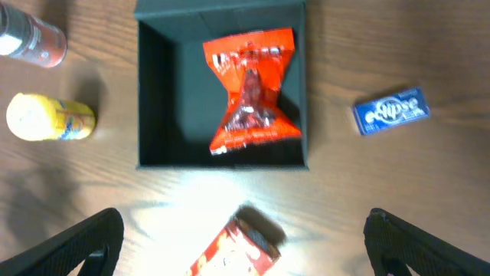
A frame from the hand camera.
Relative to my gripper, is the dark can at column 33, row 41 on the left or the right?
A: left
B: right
A

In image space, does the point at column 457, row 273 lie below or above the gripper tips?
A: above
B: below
B

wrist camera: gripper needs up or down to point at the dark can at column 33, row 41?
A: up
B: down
A

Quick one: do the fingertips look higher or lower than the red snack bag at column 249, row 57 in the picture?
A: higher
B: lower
B

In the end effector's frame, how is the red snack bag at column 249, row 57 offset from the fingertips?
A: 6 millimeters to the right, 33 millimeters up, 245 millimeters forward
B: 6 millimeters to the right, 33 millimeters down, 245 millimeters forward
A

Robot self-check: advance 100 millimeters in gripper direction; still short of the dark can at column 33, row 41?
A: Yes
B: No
A

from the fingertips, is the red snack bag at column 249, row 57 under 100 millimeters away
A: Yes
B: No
B

